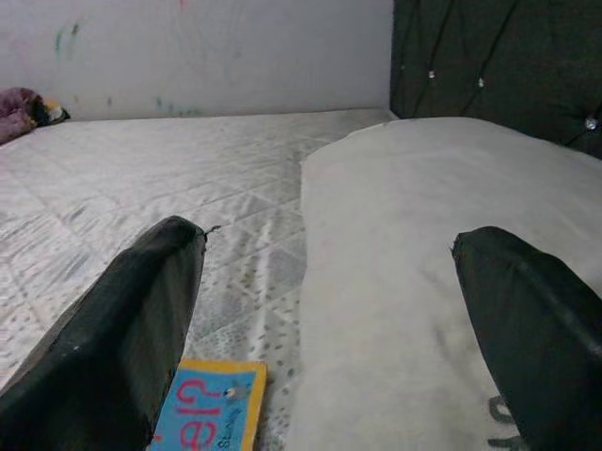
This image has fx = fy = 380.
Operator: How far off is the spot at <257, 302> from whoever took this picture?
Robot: about 45.3 centimetres
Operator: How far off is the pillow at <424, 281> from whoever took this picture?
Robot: about 24.1 centimetres
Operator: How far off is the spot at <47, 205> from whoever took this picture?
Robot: about 73.7 centimetres
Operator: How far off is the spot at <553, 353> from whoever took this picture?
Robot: about 6.6 centimetres
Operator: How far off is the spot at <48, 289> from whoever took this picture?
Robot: about 48.7 centimetres
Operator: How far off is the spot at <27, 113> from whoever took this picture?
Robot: about 133.9 centimetres
